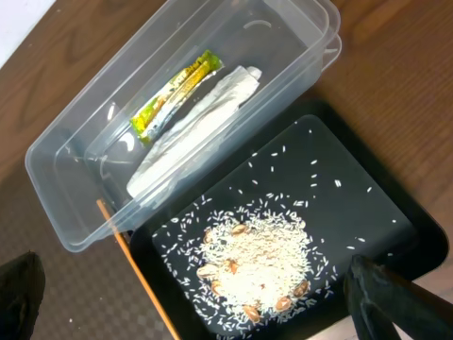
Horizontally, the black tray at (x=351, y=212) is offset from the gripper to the right.
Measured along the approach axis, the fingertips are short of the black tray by 192 mm.
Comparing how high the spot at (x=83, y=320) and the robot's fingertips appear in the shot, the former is lower.
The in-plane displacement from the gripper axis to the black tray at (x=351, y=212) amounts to 161 mm right and 97 mm down.
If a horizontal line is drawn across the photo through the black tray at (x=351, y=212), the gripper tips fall below it.
